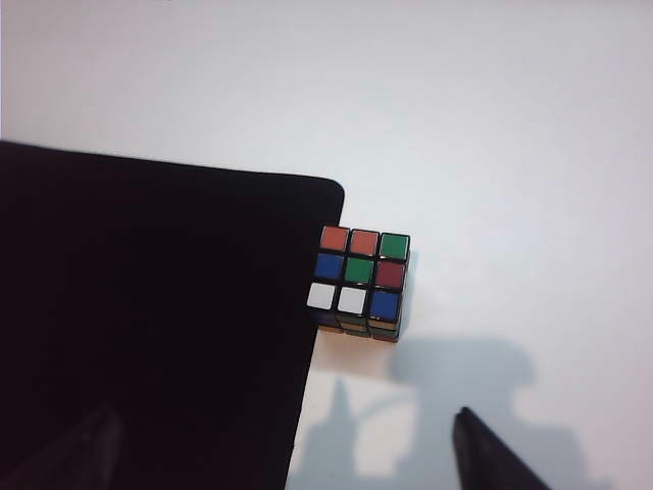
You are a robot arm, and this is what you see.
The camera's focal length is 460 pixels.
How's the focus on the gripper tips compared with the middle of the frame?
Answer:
The gripper tips at the bottom are blurry, while the middle of the frame is sharper.
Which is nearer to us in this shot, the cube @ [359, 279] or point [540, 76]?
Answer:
cube @ [359, 279]
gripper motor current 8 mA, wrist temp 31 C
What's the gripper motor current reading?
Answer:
The gripper motor current is 8 mA.
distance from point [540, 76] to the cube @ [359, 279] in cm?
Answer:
25.5
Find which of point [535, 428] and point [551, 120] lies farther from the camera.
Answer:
point [551, 120]
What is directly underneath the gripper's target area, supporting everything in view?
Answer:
a white surface
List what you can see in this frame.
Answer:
A puzzle cube with coloured squares, a flat black rounded-corner item, a white surface, shadows and two dark gripper tips.
